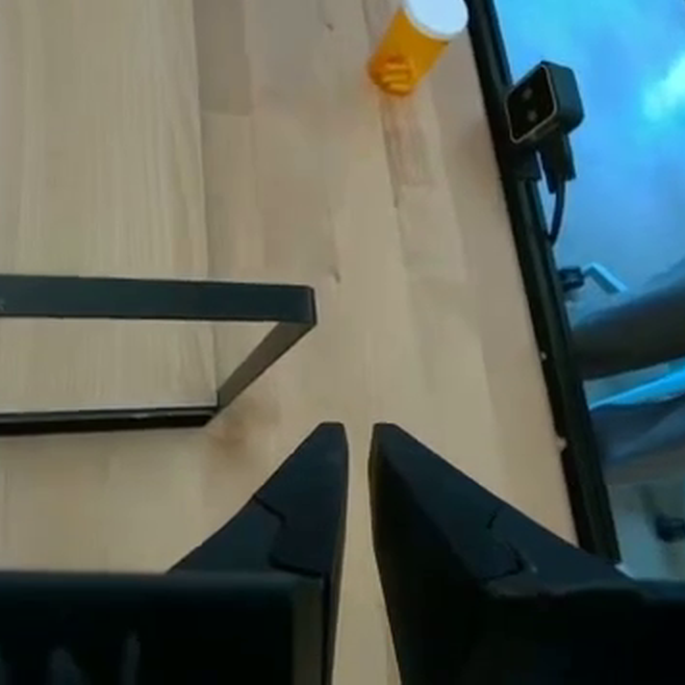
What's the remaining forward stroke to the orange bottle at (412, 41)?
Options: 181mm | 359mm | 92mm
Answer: 359mm
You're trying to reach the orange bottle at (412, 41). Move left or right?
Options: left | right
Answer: right
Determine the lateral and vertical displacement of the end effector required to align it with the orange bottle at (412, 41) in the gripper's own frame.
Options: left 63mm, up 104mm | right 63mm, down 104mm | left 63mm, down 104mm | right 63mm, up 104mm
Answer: right 63mm, up 104mm
